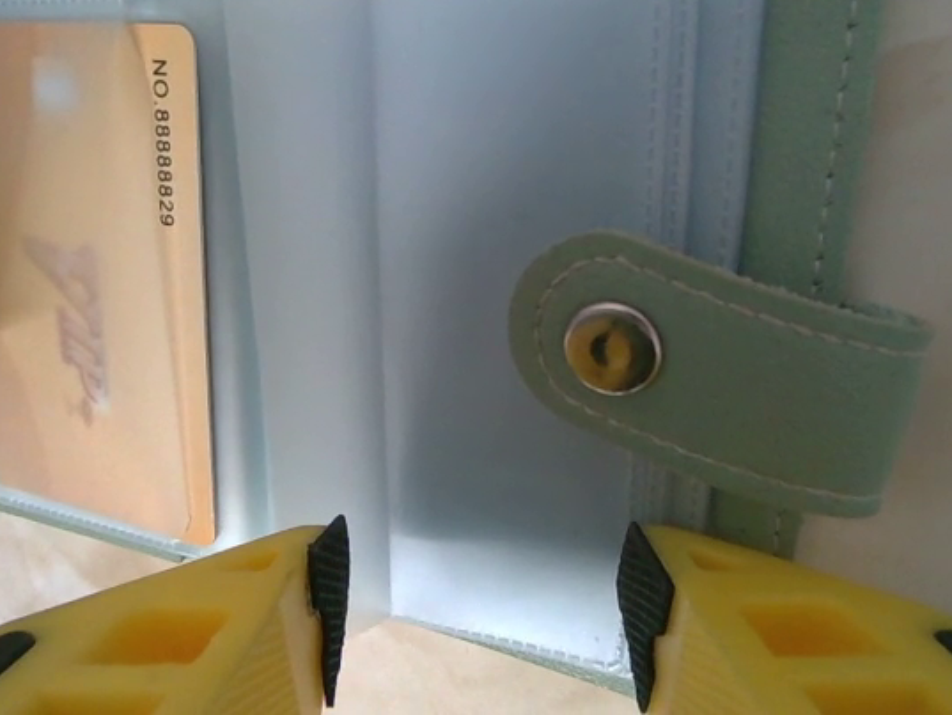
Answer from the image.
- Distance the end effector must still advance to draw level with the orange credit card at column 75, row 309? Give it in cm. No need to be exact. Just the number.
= 4
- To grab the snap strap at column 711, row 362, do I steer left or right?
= right
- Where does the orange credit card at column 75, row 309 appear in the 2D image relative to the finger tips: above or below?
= above
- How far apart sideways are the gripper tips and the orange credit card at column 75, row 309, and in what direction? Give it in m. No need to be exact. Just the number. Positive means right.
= -0.07
